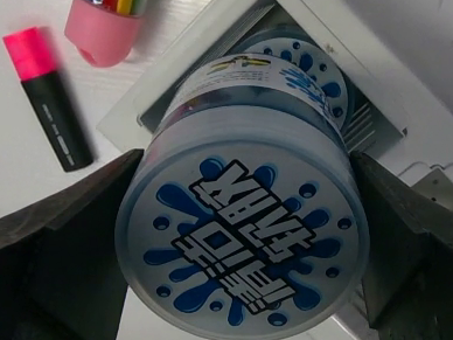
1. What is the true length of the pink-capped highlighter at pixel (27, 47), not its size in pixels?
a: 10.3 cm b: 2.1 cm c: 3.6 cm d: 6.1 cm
a: 10.3 cm
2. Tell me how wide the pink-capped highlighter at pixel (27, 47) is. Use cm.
2.5 cm.
